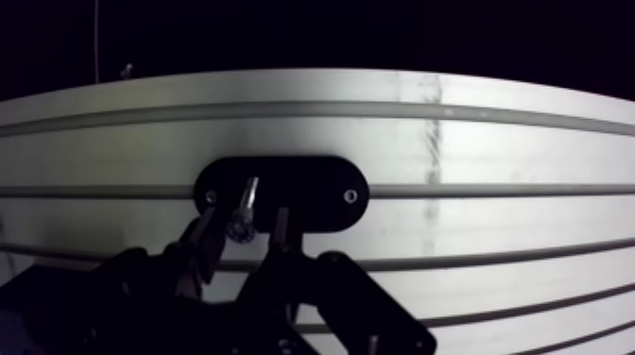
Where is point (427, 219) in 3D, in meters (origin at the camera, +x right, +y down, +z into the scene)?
(0.073, 0.021, 0.224)

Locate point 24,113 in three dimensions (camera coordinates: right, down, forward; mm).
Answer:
(-220, -56, 206)

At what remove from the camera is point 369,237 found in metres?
0.23

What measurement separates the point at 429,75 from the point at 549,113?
0.313ft

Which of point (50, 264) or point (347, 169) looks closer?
point (347, 169)

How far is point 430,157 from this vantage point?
215 mm

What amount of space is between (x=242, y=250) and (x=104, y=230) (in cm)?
10.4

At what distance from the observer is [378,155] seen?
215 millimetres

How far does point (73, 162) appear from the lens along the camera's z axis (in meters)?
0.21

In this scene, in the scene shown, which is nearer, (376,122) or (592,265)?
(376,122)

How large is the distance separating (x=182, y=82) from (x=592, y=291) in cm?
36.6

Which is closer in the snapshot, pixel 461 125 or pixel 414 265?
pixel 461 125

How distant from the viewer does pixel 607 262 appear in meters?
0.24

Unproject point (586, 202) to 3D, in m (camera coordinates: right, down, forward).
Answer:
(0.212, 0.012, 0.223)

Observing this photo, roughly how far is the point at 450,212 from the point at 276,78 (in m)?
0.14

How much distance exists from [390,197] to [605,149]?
0.601 ft

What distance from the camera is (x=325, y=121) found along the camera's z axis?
8.28 inches

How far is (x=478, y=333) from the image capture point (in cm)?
24.7

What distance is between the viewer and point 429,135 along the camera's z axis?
0.696ft

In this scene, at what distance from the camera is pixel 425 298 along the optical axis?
23.8 cm
